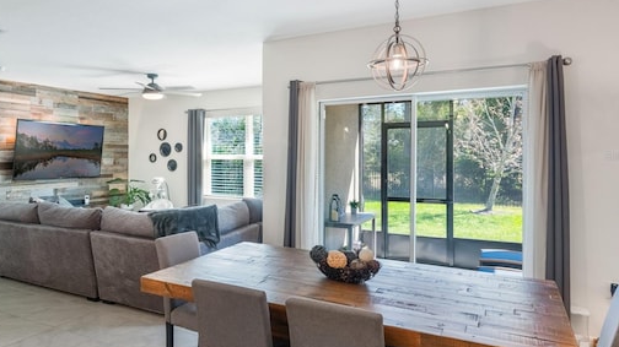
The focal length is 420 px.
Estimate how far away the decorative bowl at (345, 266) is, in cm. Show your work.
Endpoints: (312, 261), (381, 264)
Actual size ≈ 38.8 cm
Size in the image = √((381 − 312)² + (264 − 261)²) = 69 px
Distance = focal length × actual size ÷ size in the image = 420 × 38.8 ÷ 69 = 236.2 cm
